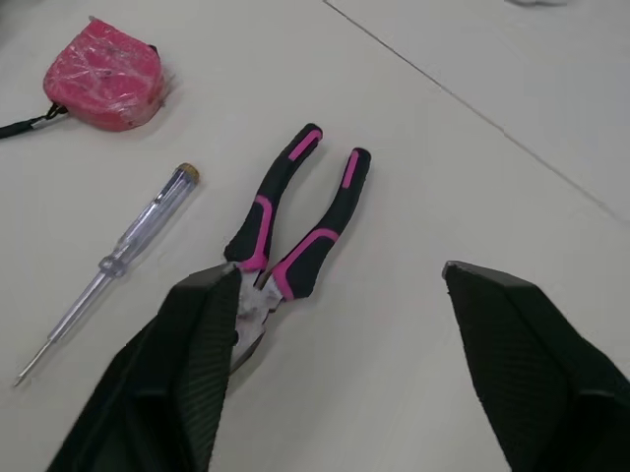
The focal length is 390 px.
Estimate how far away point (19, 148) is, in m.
0.209
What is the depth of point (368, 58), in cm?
25.7
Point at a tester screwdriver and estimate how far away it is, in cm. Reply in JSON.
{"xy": [109, 266], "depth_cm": 19.6}
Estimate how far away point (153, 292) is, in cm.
19.5
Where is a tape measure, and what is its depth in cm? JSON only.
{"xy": [101, 75], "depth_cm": 21.4}
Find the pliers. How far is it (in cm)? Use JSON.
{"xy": [312, 258], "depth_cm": 20.0}
